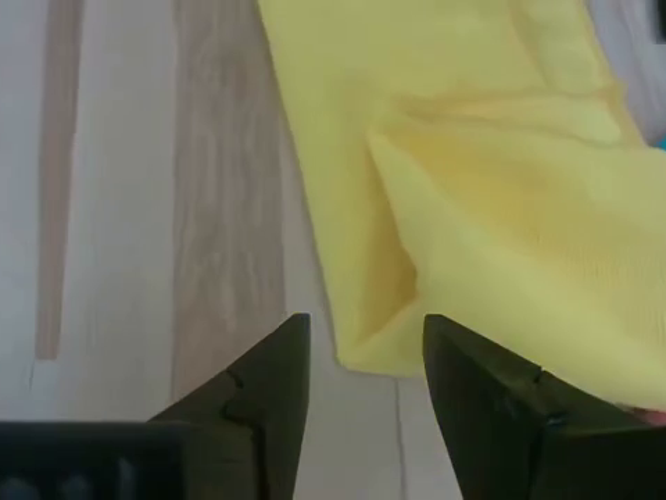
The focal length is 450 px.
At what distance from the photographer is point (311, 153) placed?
0.197m

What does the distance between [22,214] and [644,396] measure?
254 millimetres

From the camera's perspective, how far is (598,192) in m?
0.187

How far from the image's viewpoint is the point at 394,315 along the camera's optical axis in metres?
0.176

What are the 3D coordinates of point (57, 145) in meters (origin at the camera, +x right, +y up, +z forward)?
(-0.119, 0.045, 0.191)

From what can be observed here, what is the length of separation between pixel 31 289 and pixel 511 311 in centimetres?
18.6

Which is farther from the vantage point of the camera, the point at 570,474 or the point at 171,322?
the point at 171,322

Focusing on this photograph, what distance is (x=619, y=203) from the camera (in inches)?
7.32

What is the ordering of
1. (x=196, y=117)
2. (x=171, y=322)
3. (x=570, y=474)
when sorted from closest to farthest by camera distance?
(x=570, y=474) < (x=171, y=322) < (x=196, y=117)

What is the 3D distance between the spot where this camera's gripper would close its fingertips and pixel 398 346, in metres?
0.068

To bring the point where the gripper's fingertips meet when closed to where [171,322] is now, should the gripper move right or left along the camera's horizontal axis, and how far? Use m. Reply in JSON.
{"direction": "left", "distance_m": 0.073}

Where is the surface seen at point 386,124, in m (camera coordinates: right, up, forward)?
(0.023, 0.055, 0.199)

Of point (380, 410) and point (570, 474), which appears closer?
point (570, 474)

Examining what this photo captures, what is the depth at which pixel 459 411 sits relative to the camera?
84mm

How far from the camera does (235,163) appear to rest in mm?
197

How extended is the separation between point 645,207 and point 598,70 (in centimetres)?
8.1

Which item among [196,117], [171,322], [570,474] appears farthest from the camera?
[196,117]

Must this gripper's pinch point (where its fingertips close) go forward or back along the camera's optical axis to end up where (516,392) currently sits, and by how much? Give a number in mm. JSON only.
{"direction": "back", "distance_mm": 43}

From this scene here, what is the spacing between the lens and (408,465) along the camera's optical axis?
0.572 ft

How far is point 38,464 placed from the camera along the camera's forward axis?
35 millimetres

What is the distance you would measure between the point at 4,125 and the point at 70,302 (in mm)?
85

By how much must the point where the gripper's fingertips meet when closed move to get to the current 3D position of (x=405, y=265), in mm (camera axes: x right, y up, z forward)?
(21, 13, 74)

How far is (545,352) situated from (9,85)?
25.0 centimetres

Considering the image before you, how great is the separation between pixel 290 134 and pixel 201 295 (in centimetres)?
8.1

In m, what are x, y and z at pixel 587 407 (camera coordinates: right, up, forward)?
(0.035, -0.022, 0.062)

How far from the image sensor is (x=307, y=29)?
21.3cm
